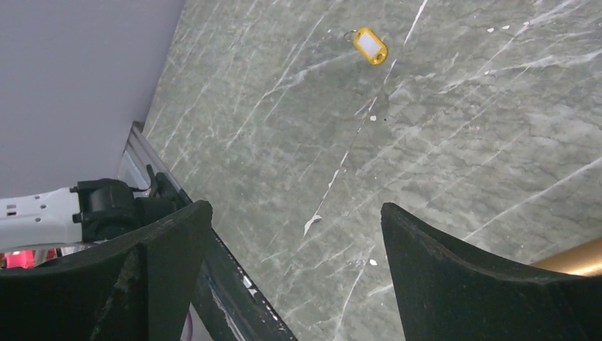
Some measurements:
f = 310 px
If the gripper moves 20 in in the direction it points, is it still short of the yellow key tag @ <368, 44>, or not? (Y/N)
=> N.
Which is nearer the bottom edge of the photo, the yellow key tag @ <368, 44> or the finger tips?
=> The finger tips.
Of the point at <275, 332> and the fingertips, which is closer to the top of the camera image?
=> The fingertips.
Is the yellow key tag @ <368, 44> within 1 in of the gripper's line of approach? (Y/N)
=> N.
